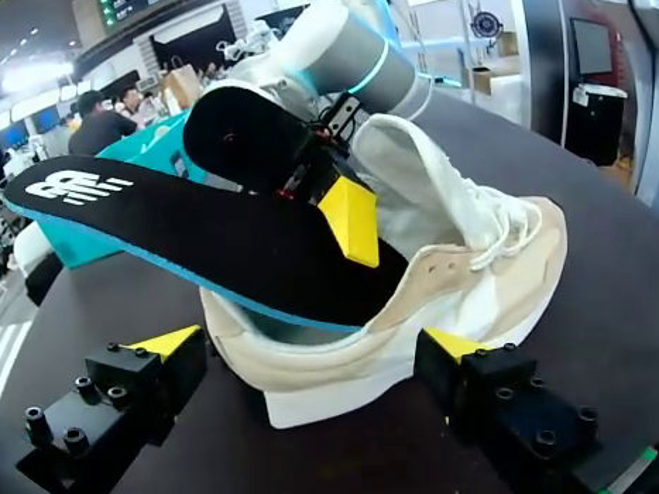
> How far from the camera would you say the shoe seen at (x=429, y=298) is? Report lengths in mm. Digits only.
142
> What's the range from the camera to the spot at pixel (x=428, y=408)? Report lengths in mm. Digits only.
173
> I want to know how far the spot at pixel (x=81, y=270) is from the shoe seen at (x=429, y=298). Report lengths in mm. Digits only.
574
